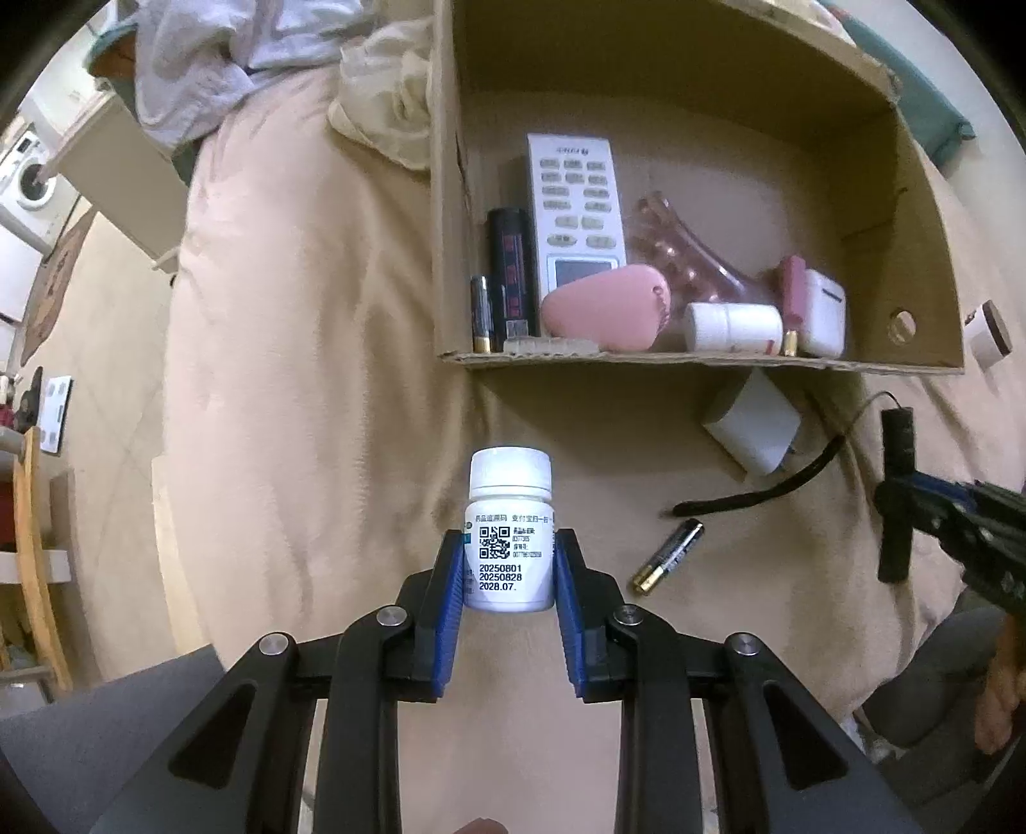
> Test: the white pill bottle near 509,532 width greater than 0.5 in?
Yes
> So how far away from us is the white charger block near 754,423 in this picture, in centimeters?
16.6
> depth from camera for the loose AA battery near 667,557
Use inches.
6.5
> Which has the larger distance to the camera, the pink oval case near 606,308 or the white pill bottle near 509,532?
pink oval case
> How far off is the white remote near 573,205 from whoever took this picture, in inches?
6.5
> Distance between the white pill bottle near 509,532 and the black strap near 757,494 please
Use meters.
0.149
